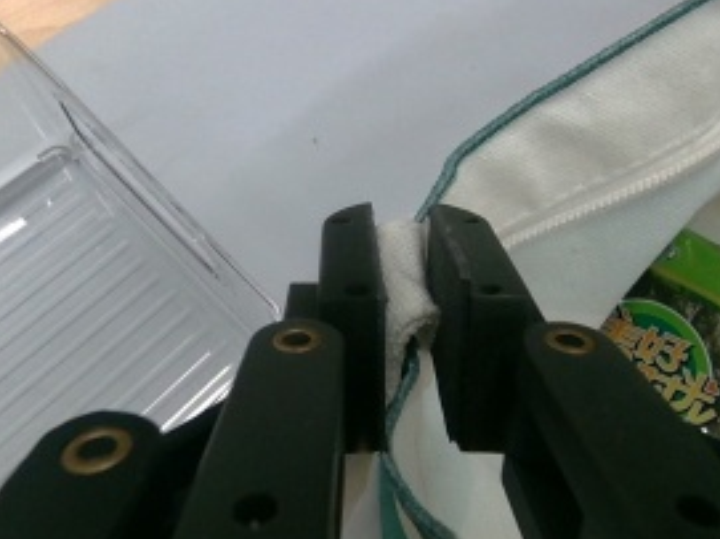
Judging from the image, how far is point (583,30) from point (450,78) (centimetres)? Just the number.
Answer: 8.4
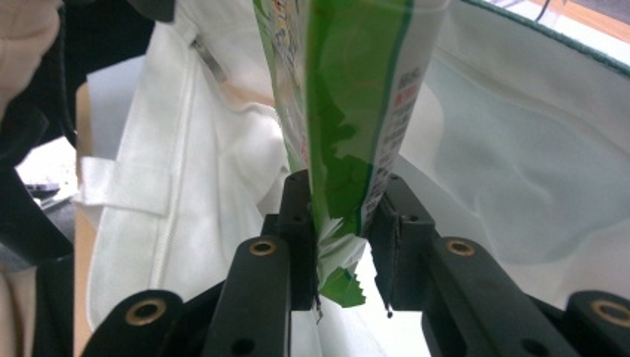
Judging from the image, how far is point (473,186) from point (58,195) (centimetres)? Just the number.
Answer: 152.6
